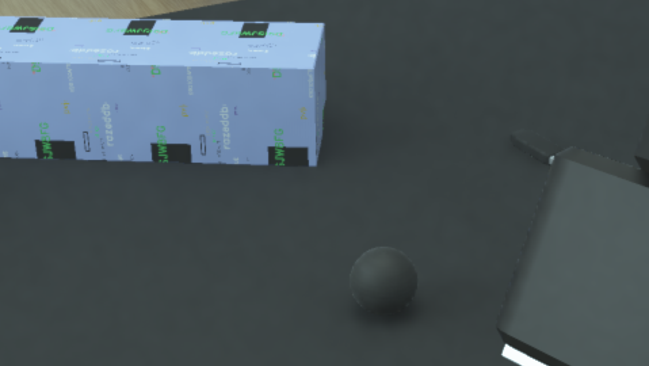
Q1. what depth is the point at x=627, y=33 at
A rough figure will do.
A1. 0.98 meters.

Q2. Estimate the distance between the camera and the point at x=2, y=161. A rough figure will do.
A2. 0.82 meters.

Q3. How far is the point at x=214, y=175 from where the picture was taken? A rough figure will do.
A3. 0.80 meters.

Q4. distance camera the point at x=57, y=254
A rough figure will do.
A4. 0.72 meters.

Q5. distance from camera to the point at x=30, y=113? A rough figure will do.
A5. 0.80 meters.

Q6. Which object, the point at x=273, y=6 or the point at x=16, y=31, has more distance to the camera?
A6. The point at x=273, y=6.

